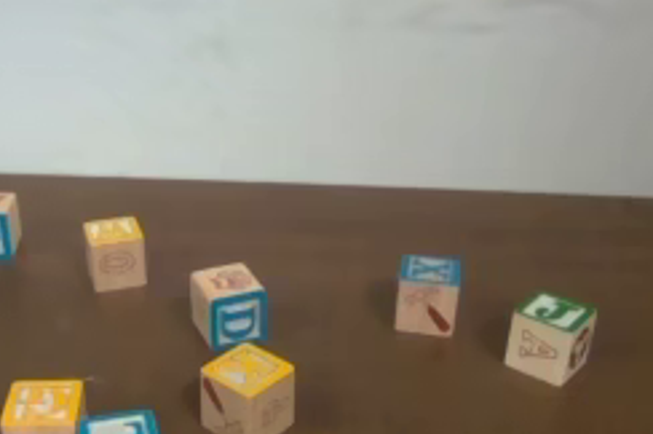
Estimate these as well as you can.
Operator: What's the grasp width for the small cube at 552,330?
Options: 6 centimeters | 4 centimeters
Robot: 4 centimeters
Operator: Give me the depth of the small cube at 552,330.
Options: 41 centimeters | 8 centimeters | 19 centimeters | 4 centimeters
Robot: 41 centimeters
